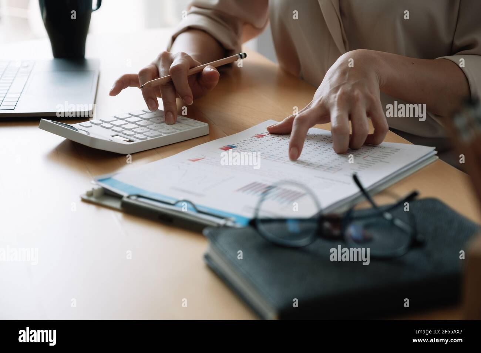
**Set the gripper width for the pencil near <195, 70>: how wide is it?**
~0.3 inches

**How far off is the notebook cover near <350, 277> from the pencil near <195, 70>?**
~17.9 inches

**Give me the range from the camera to the white calculator.**
~30.1 inches

**What is the direct line distance between the white calculator near <128, 132> and the shirt cuff near <210, 29>?**
~13.5 inches

**how far away is the clipboard from the camera in this shot**
~23.3 inches

